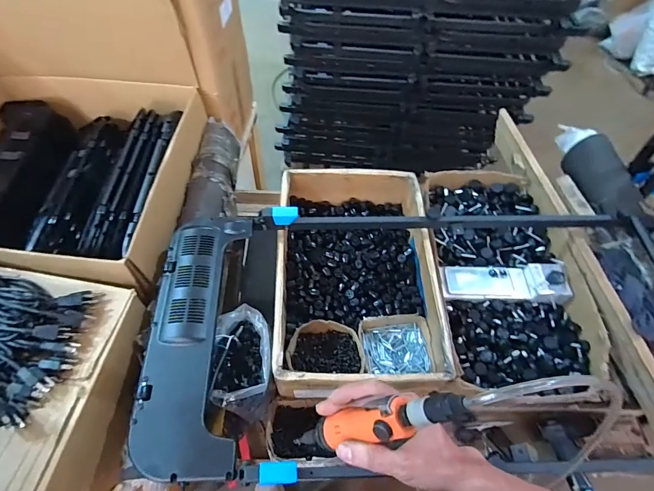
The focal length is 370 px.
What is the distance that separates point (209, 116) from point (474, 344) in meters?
0.90

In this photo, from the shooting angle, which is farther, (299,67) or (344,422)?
(299,67)

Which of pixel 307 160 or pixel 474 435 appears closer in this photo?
pixel 474 435

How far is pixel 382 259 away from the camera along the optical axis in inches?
38.07

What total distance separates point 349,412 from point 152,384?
0.38 metres

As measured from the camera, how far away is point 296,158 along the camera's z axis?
81.49 inches

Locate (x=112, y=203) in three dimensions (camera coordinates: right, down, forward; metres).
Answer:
(-0.480, -0.093, 0.820)

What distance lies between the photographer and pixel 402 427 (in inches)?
14.17

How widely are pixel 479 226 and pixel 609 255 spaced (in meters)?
0.29

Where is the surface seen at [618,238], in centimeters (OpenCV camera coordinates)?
(69.4, -1.7, 91.3)

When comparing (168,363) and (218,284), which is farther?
(218,284)

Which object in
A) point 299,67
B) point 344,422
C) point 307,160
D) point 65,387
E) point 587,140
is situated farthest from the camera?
point 307,160

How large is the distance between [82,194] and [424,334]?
888 mm

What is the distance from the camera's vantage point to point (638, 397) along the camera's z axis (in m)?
0.80

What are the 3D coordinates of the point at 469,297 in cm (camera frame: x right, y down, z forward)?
(34.0, 12.4, 90.5)

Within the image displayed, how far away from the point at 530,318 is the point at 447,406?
2.240ft

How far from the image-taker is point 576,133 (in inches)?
44.12

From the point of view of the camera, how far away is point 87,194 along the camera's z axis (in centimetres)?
91.4

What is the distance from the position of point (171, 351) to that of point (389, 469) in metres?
0.42

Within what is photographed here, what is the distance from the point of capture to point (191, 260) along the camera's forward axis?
2.445 feet

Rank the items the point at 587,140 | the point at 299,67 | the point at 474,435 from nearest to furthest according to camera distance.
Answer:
the point at 474,435, the point at 587,140, the point at 299,67

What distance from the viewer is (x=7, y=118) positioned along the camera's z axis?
1.02 metres

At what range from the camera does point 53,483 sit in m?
0.54
